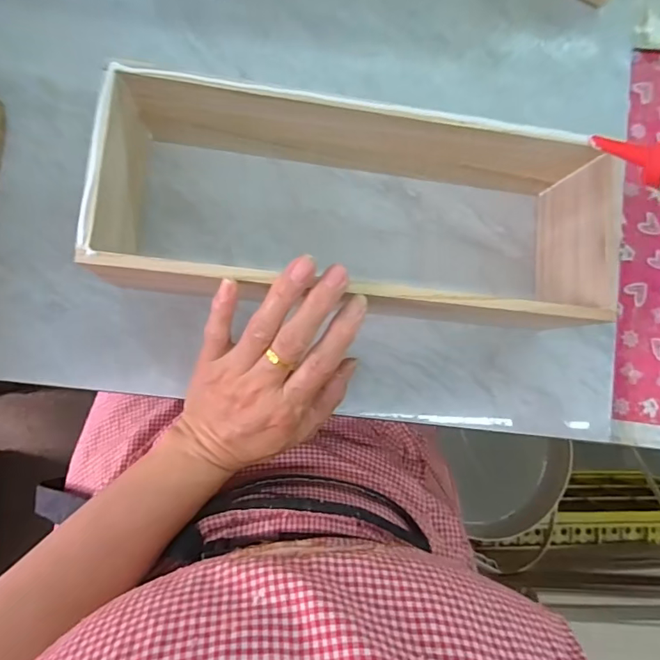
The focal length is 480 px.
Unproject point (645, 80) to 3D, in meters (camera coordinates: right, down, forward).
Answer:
(0.305, -0.241, 0.460)

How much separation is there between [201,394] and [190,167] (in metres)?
0.182

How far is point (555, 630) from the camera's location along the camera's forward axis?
22.2cm

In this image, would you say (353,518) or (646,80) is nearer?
(353,518)

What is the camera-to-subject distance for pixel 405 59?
1.313ft

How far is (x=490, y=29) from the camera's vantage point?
41.8 cm

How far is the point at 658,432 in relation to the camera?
0.418 metres

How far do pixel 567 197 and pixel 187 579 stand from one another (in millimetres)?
362

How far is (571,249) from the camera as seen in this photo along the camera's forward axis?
13.97 inches

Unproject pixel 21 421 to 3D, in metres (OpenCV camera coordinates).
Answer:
(-0.634, 0.187, 0.978)

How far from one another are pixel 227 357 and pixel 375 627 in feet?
0.568

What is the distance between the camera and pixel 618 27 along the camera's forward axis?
44.5 cm

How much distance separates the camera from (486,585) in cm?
23.3

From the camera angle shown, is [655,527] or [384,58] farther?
[655,527]

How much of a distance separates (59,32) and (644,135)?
515mm

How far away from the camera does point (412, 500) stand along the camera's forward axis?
0.403 m

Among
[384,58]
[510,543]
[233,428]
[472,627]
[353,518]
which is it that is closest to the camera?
[472,627]

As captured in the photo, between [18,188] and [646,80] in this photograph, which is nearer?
[18,188]

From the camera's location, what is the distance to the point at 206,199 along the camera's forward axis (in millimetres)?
375

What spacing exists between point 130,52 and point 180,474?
0.327 metres

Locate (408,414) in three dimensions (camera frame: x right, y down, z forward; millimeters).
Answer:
(63, 68, 382)

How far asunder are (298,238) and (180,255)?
0.299ft

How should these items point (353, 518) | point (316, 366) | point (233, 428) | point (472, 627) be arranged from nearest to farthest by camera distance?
1. point (472, 627)
2. point (316, 366)
3. point (233, 428)
4. point (353, 518)
